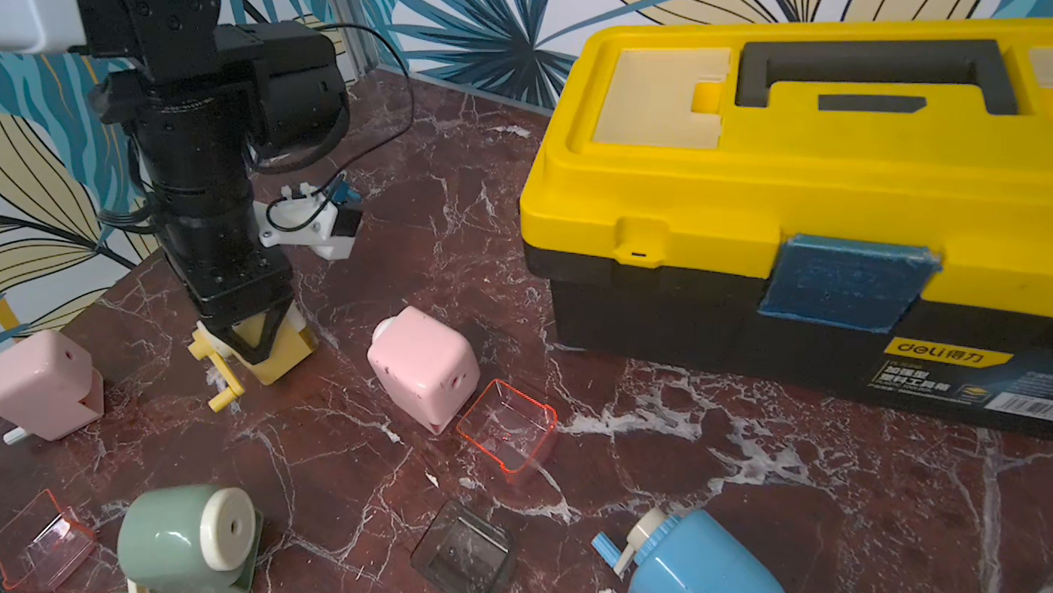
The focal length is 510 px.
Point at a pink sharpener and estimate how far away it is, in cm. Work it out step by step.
Location: (41, 385)
Edges: (15, 345), (62, 436)
Span in the image = √((62 − 15)² + (436 − 345)²) = 102 px
Physical span ≈ 8.7 cm
Depth = focal length × physical span ÷ span in the image = 510 × 8.7 ÷ 102 = 43.5 cm
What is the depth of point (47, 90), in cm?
53.7
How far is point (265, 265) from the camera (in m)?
0.364
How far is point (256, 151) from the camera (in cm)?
33.5
